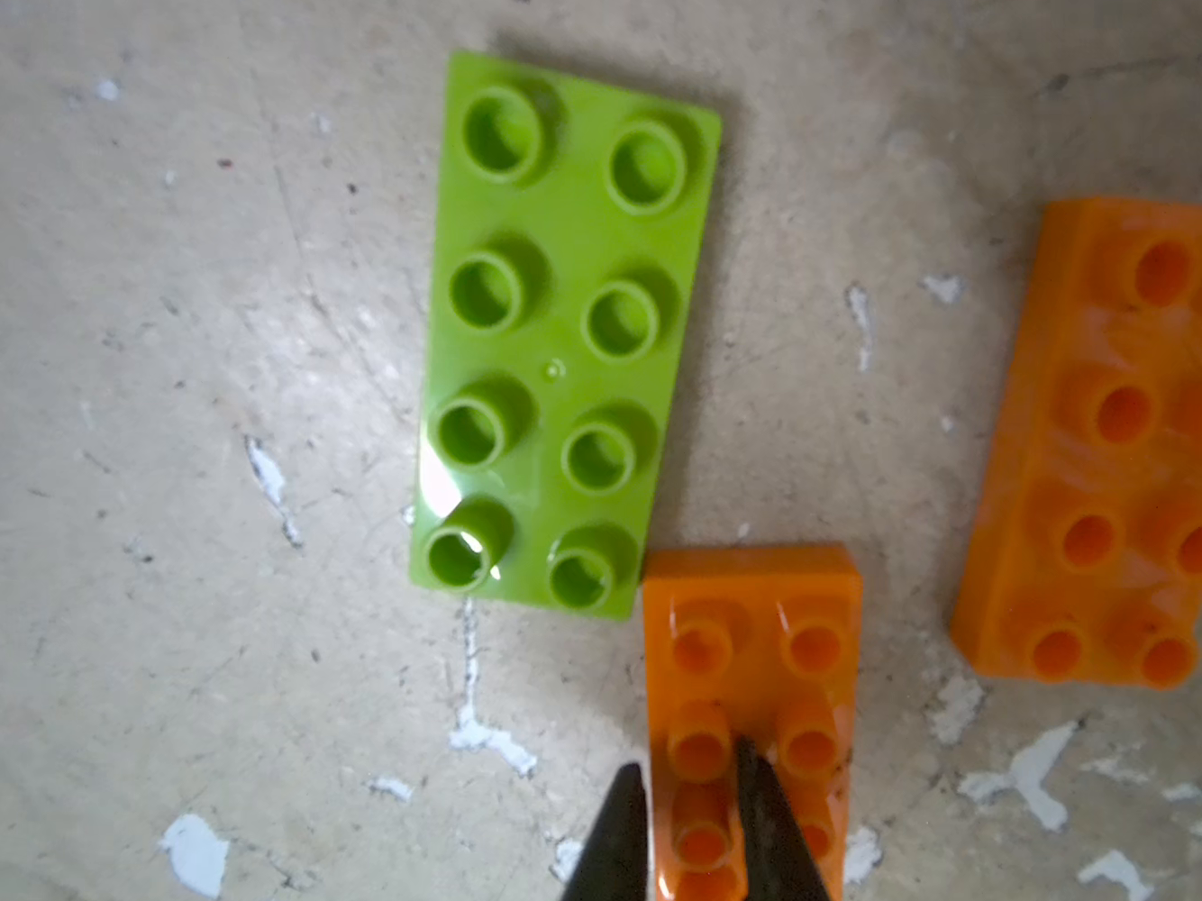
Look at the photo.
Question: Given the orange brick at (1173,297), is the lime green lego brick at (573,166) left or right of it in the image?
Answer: left

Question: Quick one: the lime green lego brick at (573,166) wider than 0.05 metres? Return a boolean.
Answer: false

